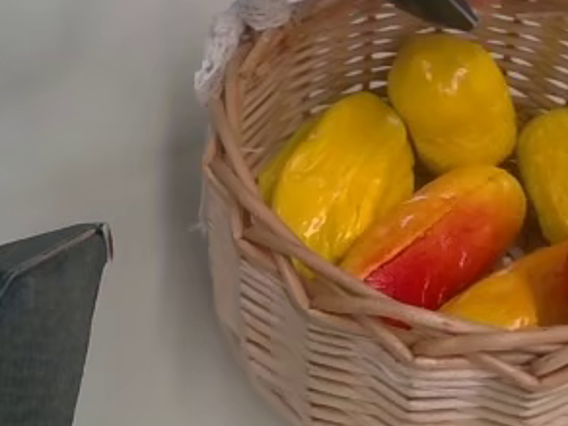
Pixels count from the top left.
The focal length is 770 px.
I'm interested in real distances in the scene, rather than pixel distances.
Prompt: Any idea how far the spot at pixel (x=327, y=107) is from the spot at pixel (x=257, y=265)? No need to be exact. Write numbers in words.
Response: one hundred twenty-one millimetres

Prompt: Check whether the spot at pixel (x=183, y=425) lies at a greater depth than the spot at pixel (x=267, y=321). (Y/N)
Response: Y

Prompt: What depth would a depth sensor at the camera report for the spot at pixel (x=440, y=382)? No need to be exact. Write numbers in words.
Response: two hundred sixteen millimetres

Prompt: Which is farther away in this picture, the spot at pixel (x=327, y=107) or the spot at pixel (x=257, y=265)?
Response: the spot at pixel (x=327, y=107)

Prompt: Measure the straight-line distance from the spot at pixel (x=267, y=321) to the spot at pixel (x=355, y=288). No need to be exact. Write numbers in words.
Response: forty-two millimetres

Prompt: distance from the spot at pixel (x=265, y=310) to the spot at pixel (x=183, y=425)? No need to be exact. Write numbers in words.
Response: sixty-nine millimetres

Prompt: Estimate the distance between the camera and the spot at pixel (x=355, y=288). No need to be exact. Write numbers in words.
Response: two hundred ten millimetres

